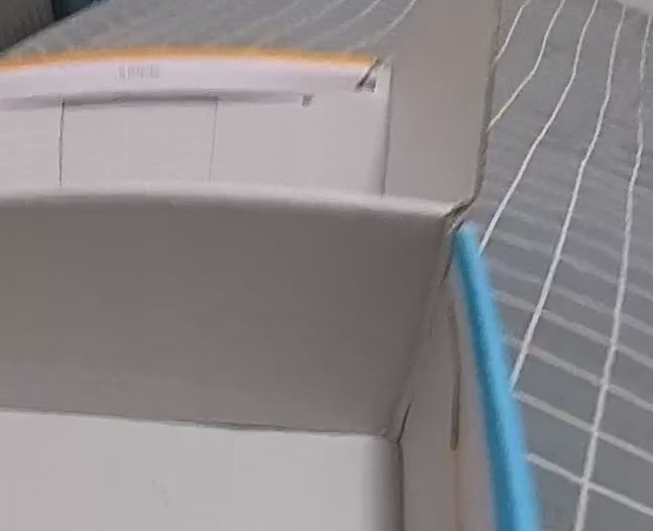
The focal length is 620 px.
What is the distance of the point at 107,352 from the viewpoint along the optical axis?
23.9cm

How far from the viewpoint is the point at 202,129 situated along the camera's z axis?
420 millimetres

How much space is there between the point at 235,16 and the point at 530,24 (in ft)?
1.408

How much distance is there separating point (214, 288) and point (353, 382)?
0.070 m

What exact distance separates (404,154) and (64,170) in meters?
0.235

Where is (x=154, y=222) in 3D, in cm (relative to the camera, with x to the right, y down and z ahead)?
(-5.6, -1.5, 20.0)

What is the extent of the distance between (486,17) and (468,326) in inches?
4.33

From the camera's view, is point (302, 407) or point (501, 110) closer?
point (302, 407)

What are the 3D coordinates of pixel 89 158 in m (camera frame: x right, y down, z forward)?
(-0.163, -0.081, 0.415)

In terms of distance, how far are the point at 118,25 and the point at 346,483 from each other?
0.744 metres

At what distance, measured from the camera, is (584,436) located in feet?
0.941

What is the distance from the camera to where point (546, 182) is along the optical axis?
51.5 cm

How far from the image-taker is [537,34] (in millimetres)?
843

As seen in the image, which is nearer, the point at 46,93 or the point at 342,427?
the point at 342,427

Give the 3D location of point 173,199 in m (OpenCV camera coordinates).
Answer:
(-0.048, -0.022, 0.196)

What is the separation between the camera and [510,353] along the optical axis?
0.328m

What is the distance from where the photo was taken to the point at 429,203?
201 millimetres

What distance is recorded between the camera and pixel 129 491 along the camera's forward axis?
0.779ft

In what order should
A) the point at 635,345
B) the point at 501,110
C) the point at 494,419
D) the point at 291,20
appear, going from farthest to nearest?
the point at 291,20 > the point at 501,110 > the point at 635,345 > the point at 494,419

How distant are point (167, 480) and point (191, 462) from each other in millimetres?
13

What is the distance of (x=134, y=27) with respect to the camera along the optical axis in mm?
783

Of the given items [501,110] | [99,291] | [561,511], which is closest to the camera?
[99,291]

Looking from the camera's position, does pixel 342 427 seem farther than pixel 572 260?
No
